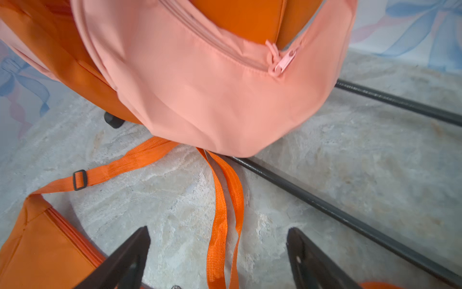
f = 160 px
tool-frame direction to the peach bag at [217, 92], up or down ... up
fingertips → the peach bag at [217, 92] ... 138 millimetres
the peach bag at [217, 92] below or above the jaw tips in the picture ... above
